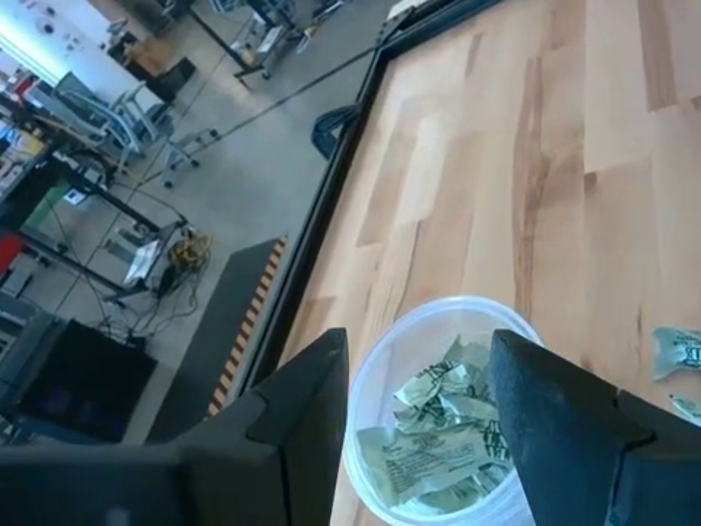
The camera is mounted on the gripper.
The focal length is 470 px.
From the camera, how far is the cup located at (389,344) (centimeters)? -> around 24.5 centimeters
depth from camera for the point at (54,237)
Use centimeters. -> around 361.5 centimeters
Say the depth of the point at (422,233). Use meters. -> around 0.411 meters
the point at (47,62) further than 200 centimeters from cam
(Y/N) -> Y
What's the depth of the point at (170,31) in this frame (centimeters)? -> around 447.8 centimeters
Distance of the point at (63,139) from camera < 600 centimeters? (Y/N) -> Y
